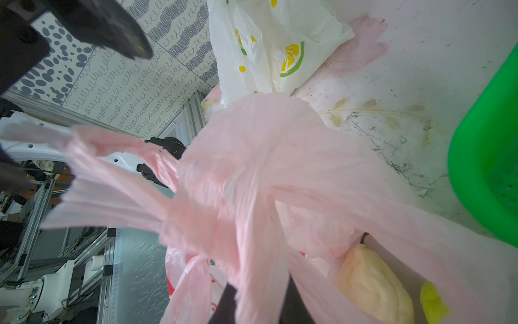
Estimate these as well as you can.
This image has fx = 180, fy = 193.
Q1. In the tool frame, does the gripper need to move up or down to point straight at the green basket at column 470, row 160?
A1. up

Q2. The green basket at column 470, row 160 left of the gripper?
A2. nope

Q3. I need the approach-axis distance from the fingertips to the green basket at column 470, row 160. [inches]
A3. 2.5

